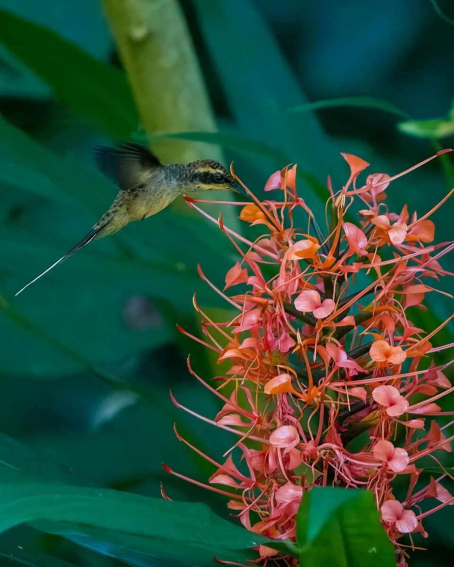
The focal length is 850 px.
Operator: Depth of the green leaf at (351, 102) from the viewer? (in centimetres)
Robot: About 53.9 centimeters.
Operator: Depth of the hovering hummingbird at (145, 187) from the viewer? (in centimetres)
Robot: About 46.7 centimeters.
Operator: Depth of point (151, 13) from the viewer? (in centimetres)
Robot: About 56.0 centimeters.
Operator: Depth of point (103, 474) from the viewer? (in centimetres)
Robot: About 63.1 centimeters.
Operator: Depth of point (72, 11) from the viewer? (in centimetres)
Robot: About 64.4 centimeters.
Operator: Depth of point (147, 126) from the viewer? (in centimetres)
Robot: About 57.6 centimeters.
